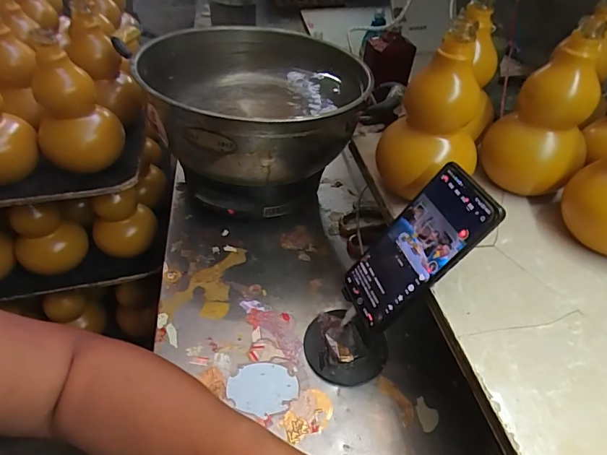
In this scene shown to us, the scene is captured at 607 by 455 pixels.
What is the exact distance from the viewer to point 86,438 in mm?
277

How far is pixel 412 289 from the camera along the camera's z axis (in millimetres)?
364

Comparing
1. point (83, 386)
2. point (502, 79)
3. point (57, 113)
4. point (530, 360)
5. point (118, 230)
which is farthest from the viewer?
point (502, 79)

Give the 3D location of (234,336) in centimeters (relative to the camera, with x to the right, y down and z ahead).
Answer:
(-7.7, 12.2, 45.6)

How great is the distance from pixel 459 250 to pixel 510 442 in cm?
14.1

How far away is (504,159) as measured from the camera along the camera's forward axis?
0.451m

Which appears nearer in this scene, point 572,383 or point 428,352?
point 572,383

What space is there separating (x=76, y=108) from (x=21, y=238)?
0.252 meters

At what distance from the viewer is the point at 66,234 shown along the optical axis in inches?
25.10

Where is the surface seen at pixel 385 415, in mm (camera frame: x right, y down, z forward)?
(82, 187, 409)

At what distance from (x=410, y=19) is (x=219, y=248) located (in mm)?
700

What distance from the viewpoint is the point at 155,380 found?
0.948 feet

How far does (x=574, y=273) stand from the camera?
15.25 inches

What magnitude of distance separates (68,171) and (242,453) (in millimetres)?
452

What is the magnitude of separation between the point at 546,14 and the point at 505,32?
0.433 metres

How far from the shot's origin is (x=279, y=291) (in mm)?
507

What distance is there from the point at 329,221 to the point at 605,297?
13.81 inches

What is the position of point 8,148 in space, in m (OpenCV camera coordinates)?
(-0.366, -0.098, 0.510)

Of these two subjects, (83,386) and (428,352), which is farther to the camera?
(428,352)

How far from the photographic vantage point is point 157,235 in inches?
27.17

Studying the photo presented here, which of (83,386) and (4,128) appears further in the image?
(4,128)

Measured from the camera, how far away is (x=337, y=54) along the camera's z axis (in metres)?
0.612

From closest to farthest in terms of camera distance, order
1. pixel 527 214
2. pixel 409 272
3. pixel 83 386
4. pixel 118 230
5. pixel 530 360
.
pixel 83 386, pixel 530 360, pixel 409 272, pixel 527 214, pixel 118 230
